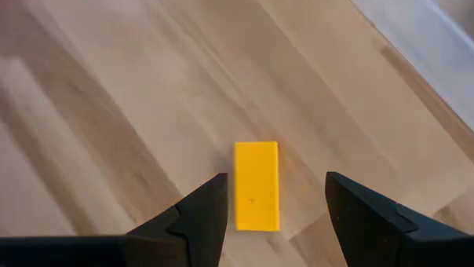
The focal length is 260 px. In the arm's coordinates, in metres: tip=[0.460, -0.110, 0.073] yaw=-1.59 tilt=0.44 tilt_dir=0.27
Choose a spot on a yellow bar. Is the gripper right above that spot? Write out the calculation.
Yellow bar: pixel (257, 174)
Spot straight below the gripper: (285, 171)
Error right in the image ≈ -0.018 m
Error up in the image ≈ -0.001 m
Image right, in the arm's axes = (cos(yaw), sin(yaw)) = (cos(-1.59), sin(-1.59)) = (-0.019, -1.000)
Image up, in the arm's axes = (-sin(yaw), cos(yaw)) = (1.000, -0.019)
Move = error right × image right + error up × image up = -0.018 × (-0.019, -1.000) + (-0.001) × (1.000, -0.019) = (-0.001, 0.018) m
New position = tip + move = (0.460, -0.110) + (-0.001, 0.018) = (0.459, -0.092) m
Length of the move = √((-0.001)² + 0.018²) = 0.018 m
Lined up (within 0.02 m)? 0.018 < 0.02, so yes
